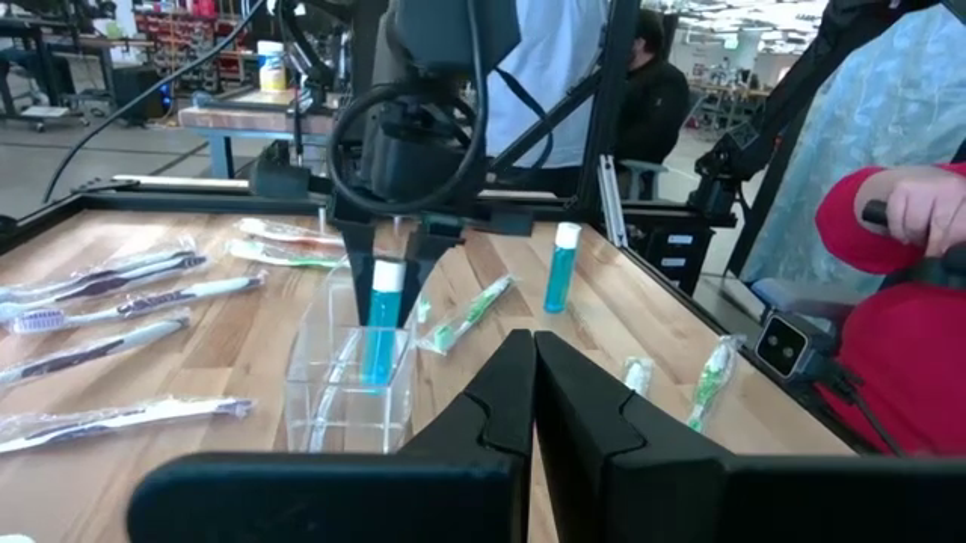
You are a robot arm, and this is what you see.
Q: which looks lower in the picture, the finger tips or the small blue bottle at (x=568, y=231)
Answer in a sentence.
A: The finger tips are lower in the picture.
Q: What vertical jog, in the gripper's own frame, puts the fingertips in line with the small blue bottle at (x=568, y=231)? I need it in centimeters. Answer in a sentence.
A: The up/down move of the end effector in its own frame that lines it up with the small blue bottle at (x=568, y=231) is 8 centimetres down.
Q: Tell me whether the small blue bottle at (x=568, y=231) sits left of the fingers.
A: No
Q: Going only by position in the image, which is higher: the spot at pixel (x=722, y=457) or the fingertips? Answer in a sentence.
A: The fingertips are higher in the image.
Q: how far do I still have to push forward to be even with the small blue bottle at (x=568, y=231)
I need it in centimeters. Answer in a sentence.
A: The remaining forward travel before the fingers are even with the small blue bottle at (x=568, y=231) is 41 centimetres.
